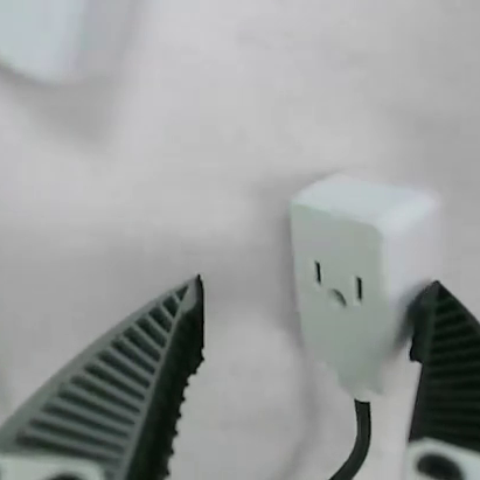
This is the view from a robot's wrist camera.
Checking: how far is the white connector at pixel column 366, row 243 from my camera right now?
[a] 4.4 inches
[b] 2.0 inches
[a] 4.4 inches

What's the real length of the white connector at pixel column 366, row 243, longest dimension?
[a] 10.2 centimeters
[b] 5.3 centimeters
[b] 5.3 centimeters

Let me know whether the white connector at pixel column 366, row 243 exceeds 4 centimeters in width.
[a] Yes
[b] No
[b] No

